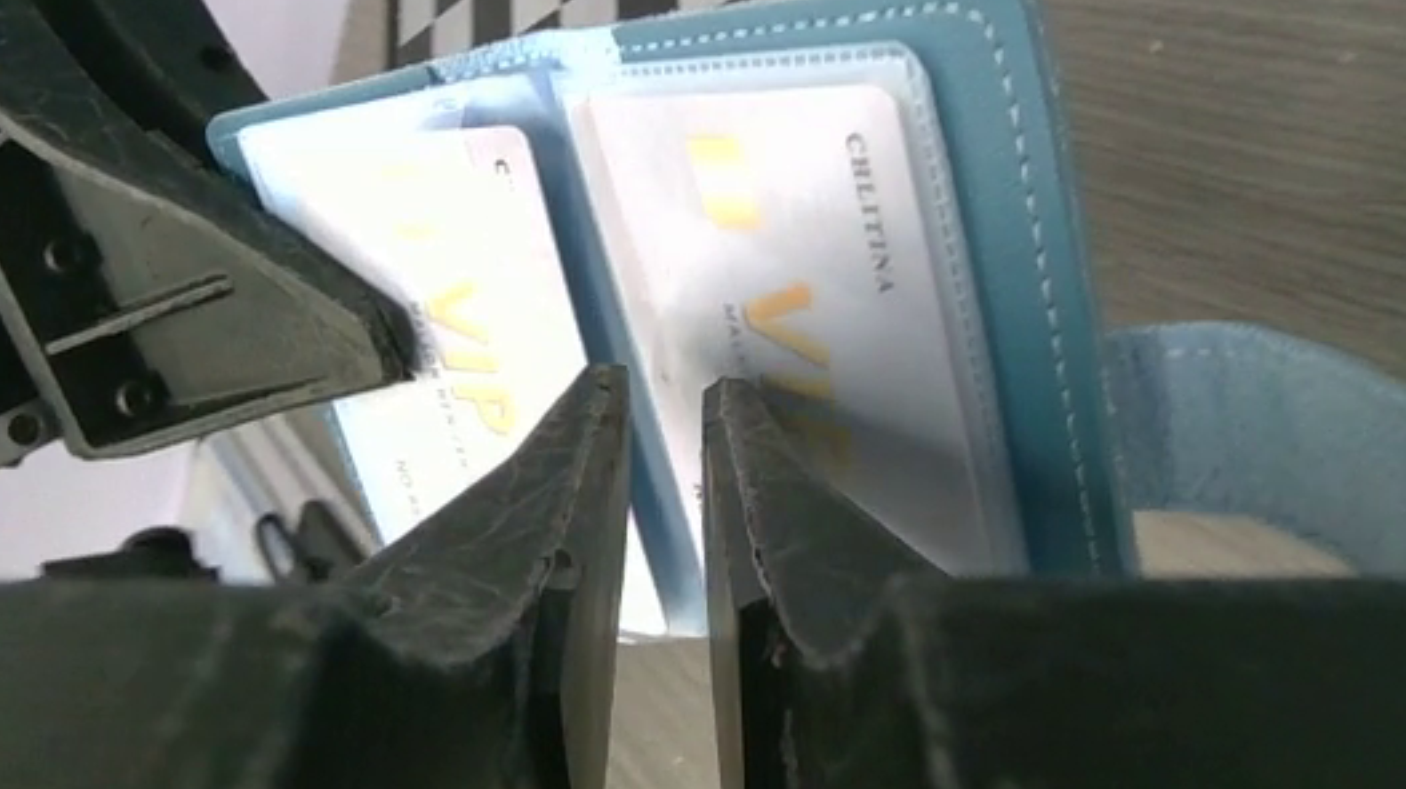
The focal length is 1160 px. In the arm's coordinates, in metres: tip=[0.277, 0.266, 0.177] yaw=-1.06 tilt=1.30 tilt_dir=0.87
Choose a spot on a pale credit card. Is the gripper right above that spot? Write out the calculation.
Pale credit card: pixel (761, 222)
Where the gripper would land: (1258, 454)
Gap right in the picture: about 0.021 m, ignoring height (the point only appears left of the landing spot because of the viewpoint)
Gap up in the picture: about 0.018 m
Picture right, in the arm's axes = (cos(yaw), sin(yaw)) = (cos(-1.06), sin(-1.06)) = (0.489, -0.872)
Picture up, in the arm's axes = (-sin(yaw), cos(yaw)) = (0.872, 0.489)
Move = gap right * picture right + gap up * picture up = 0.021 * (0.489, -0.872) + 0.018 * (0.872, 0.489) = (0.026, -0.010) m
Target = tip + move = (0.277, 0.266) + (0.026, -0.010) = (0.303, 0.256) m
Length of the move = sqrt(0.026^2 + (-0.010)^2) = 0.028 m
Lined up (within 0.02 m)? 0.028 >= 0.02, so no
